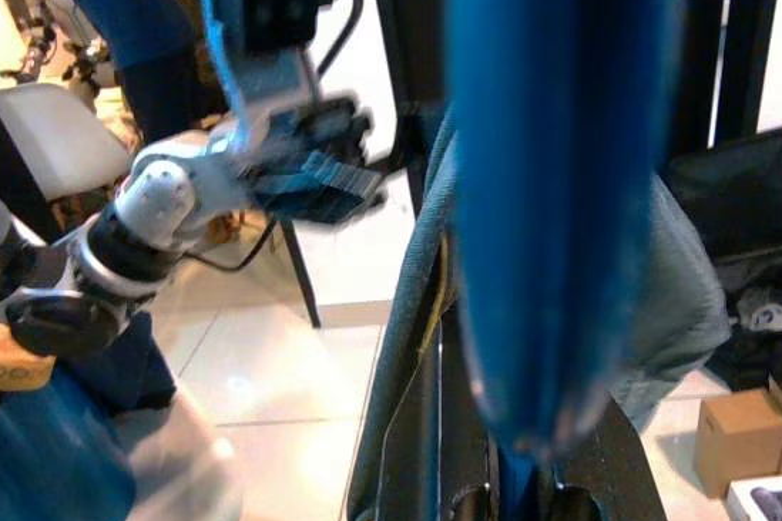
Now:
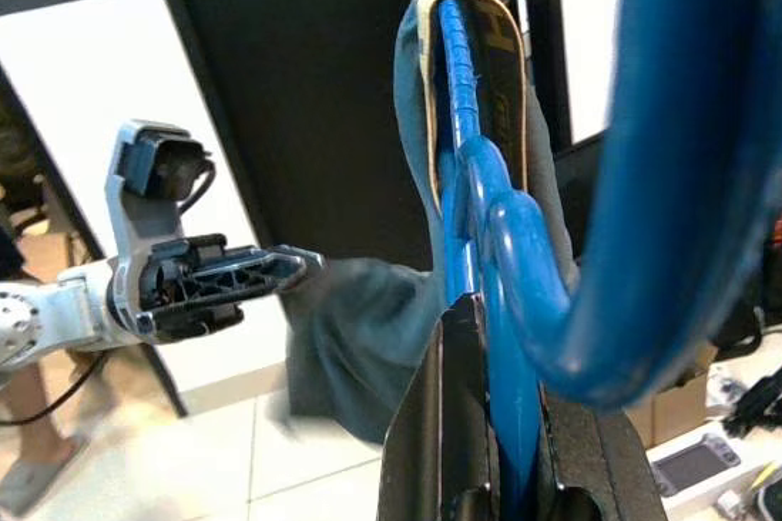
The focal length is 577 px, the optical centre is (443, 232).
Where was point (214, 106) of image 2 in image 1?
[393, 43]
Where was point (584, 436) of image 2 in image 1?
on the gripper
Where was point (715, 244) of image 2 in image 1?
on the gripper
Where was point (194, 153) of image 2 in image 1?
moved
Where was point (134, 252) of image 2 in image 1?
moved
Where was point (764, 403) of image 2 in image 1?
out of view
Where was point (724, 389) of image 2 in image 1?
out of view
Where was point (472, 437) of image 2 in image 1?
on the gripper
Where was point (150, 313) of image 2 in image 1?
moved
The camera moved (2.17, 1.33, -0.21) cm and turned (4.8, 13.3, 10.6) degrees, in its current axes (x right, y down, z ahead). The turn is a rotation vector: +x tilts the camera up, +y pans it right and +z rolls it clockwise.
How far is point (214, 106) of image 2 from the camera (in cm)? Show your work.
In image 1: (393, 43)
Lens distortion: small
Without the rotation = (393, 43) rotated by (-4.8, -13.3, -10.6) degrees = (225, 112)
Disparity in x = 225 - 214 = 11 px
Pixels from centre = 225 - 443 = -218 px
Depth = (focal length * move right - pixels from centre * move ahead) / disparity = (577 * 2.17 - (-218) * (-0.21)) / 11 = (1252.09 - 45.78) / 11 = 1206.31 / 11 = 109.7 cm
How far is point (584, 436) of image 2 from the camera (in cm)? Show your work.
In image 1: it moves with the camera, so can't triangulate
Depth ≈ 6.7 cm
